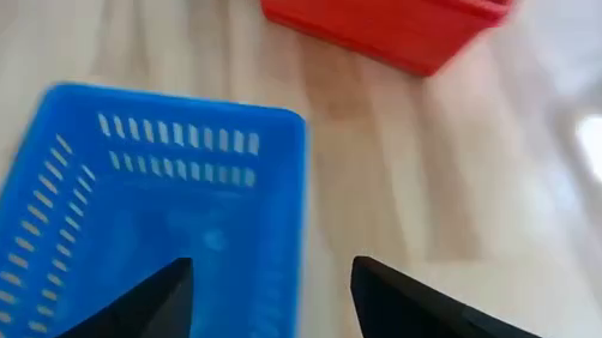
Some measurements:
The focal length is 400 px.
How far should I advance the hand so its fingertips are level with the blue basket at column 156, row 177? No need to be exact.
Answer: Approximately 106 mm.
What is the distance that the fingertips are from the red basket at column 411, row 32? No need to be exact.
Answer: Approximately 199 mm.
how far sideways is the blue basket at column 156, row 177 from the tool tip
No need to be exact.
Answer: Left 58 mm.
